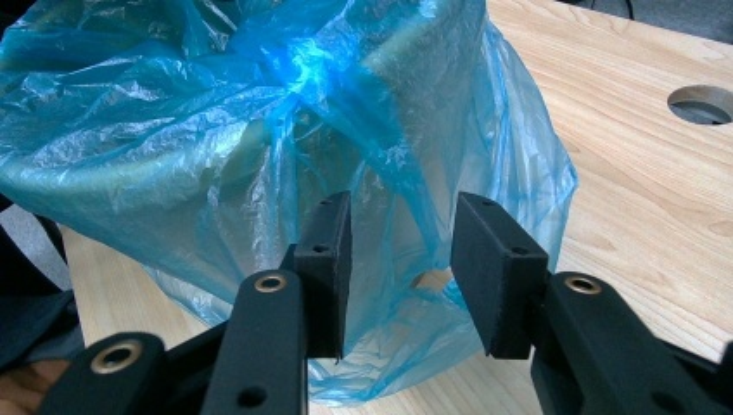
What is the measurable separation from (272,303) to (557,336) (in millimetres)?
49

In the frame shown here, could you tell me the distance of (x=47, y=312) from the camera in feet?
1.239

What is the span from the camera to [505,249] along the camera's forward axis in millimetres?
74

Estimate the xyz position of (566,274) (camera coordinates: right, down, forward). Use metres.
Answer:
(0.038, 0.013, 0.070)

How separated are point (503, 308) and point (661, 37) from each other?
1.441 feet

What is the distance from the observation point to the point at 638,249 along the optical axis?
9.94 inches

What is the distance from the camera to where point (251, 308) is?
0.205ft

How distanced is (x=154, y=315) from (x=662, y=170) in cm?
41.8

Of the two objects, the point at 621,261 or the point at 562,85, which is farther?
the point at 562,85

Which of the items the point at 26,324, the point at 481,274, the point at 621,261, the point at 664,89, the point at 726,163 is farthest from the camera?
the point at 26,324

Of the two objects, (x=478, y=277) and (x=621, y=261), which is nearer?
(x=478, y=277)

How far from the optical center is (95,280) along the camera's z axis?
346 millimetres

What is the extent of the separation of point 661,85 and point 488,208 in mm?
352

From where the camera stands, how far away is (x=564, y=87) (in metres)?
0.358

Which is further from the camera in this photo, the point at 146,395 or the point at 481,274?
the point at 481,274

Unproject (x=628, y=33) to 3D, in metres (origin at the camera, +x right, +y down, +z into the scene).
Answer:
(0.269, -0.178, 0.382)

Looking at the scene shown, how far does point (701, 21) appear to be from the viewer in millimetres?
1246

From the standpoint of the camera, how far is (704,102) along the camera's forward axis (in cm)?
31.8

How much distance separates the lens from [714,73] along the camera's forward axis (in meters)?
0.328

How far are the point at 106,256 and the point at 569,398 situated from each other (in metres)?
0.414

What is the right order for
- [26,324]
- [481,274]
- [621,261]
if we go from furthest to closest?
[26,324] → [621,261] → [481,274]

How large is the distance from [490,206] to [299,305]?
0.181 feet

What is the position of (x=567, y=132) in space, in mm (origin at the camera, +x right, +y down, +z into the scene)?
(176, -65, 325)
